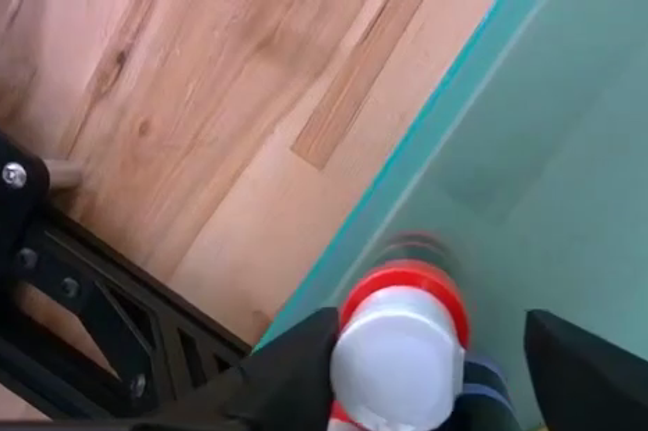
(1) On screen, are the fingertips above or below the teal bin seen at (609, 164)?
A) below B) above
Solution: A)
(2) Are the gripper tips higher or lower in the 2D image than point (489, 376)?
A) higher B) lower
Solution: A)
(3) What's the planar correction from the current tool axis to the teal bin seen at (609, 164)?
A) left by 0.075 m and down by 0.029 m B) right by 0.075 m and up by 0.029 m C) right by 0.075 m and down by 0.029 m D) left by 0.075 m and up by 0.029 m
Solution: B)
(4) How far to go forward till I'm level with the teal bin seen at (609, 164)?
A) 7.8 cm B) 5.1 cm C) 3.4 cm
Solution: A)
